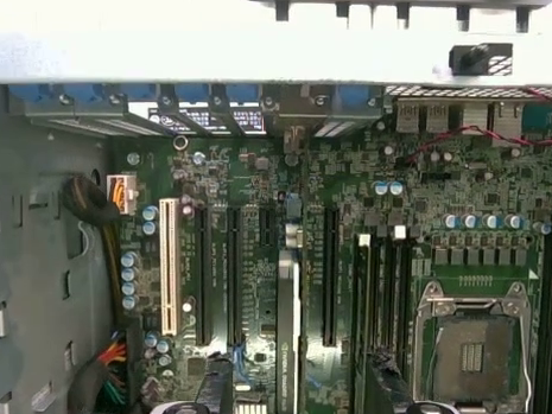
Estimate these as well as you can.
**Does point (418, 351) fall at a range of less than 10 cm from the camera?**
no

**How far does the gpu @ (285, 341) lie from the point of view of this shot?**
23.3 cm

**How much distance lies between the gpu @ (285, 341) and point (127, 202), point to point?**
12.6 cm

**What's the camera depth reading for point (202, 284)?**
30.1 cm

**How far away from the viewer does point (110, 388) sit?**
26.8 cm

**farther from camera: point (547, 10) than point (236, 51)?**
yes

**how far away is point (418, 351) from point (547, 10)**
24.2 cm

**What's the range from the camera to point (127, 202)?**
27.9 cm

